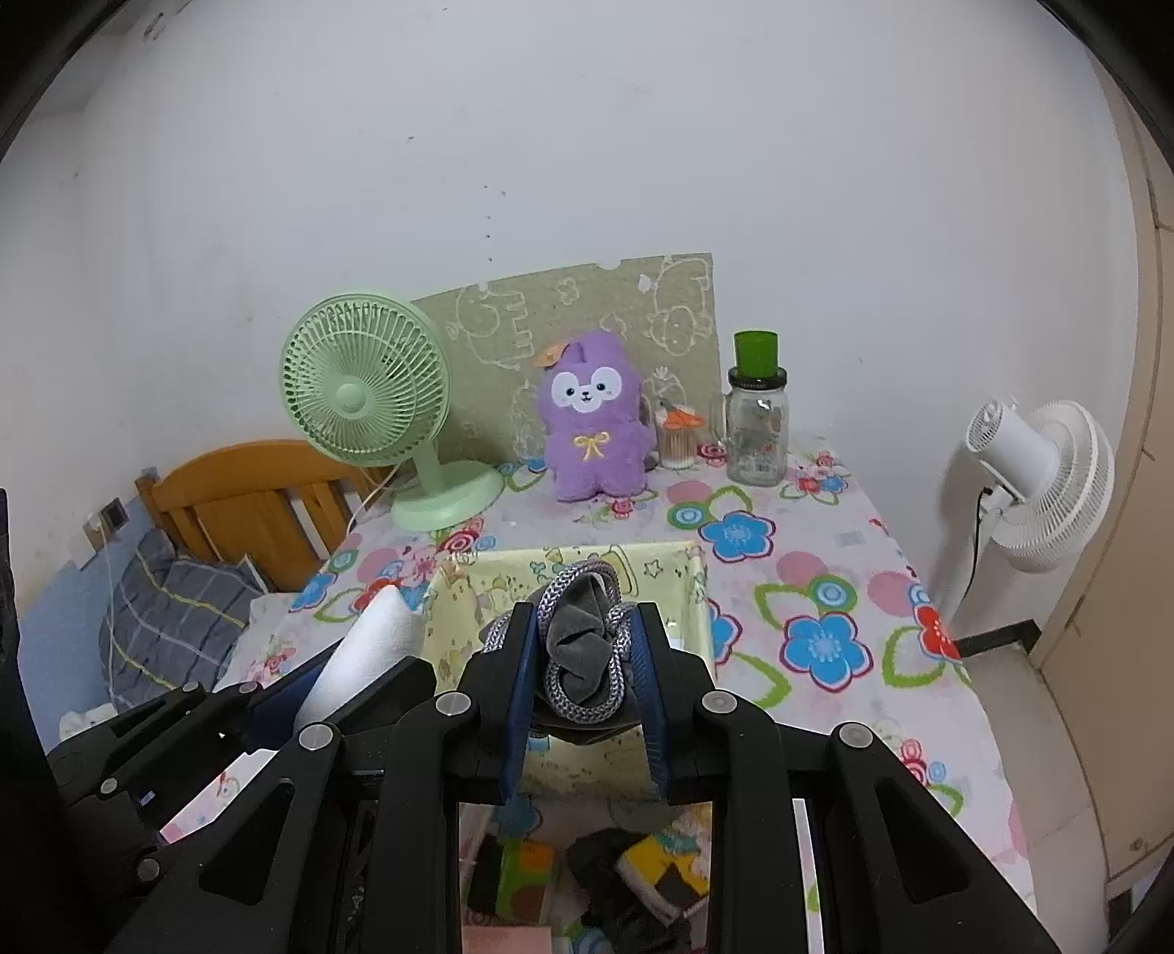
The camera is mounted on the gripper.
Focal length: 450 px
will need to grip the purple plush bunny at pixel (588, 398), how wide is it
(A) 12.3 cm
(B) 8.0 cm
(A)
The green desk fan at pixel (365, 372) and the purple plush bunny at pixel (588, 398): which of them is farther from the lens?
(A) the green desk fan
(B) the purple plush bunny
(B)
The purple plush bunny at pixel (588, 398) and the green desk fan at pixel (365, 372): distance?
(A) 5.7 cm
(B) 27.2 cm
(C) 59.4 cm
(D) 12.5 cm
(B)
